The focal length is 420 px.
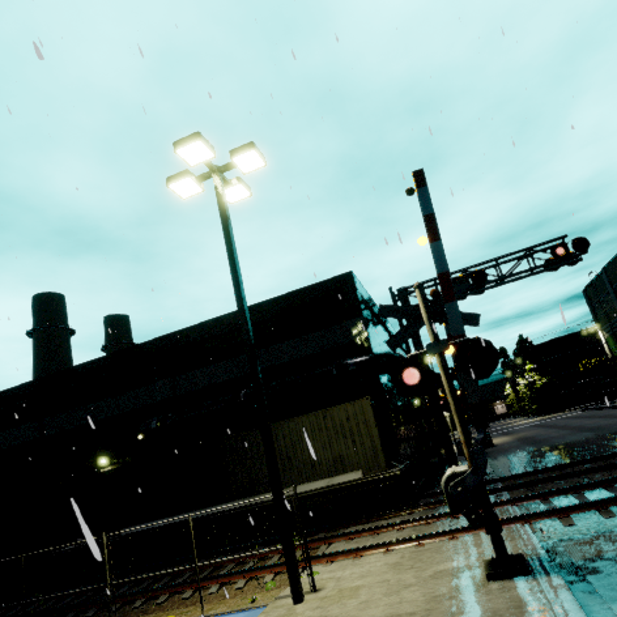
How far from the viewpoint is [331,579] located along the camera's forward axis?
8.49m

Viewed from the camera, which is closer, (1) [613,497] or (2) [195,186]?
(1) [613,497]

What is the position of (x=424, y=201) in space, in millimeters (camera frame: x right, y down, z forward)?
(2382, -2118, 8448)

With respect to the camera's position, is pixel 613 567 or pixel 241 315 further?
pixel 241 315

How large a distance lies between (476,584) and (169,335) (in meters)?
20.8

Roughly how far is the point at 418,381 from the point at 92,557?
730 inches

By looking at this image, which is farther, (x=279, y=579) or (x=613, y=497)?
(x=279, y=579)

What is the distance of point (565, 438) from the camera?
2547cm

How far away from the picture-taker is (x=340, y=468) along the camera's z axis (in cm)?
1452

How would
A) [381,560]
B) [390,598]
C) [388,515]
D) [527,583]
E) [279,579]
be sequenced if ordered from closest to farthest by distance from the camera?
1. [527,583]
2. [390,598]
3. [381,560]
4. [279,579]
5. [388,515]

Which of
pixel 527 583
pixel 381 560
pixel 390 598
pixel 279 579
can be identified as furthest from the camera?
pixel 279 579

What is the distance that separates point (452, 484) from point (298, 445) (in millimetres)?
9342

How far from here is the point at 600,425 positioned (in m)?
27.8

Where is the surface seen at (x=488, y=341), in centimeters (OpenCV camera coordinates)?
(321, 61, 711)

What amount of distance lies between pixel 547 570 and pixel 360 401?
9.21 meters

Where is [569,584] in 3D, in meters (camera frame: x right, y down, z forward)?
(3.92, 4.16, 5.64)

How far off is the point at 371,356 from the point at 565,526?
1130 centimetres

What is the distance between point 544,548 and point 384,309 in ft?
18.3

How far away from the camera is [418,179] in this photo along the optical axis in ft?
28.3

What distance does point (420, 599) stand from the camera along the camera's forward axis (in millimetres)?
6192

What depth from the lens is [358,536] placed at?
38.2 feet

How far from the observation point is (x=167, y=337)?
24.0 m

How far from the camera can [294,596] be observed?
7.61m
